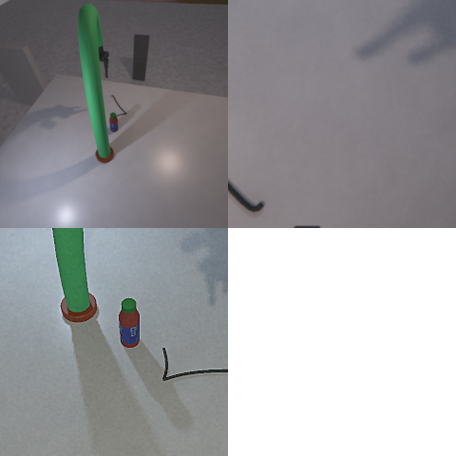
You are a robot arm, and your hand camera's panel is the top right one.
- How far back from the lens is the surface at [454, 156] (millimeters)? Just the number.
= 395
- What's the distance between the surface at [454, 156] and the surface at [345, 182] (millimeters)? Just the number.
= 132
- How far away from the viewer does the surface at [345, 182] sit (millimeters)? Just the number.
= 371
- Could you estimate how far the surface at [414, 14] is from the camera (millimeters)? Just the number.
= 361
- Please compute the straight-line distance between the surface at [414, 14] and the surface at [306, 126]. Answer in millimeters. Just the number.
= 164
